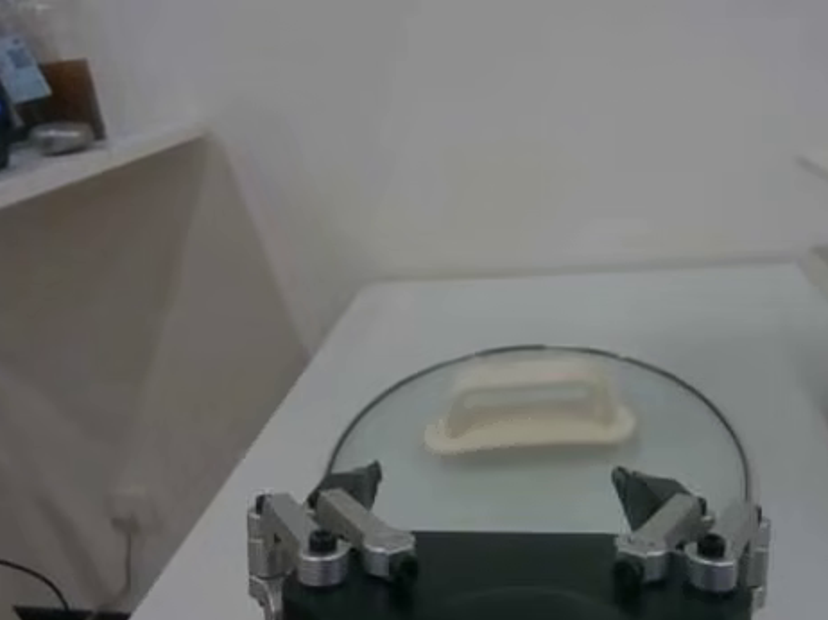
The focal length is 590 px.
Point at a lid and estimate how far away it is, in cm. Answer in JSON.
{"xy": [536, 488], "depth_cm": 39.1}
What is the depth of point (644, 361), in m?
0.505
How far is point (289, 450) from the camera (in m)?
0.457
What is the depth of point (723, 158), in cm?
60.6
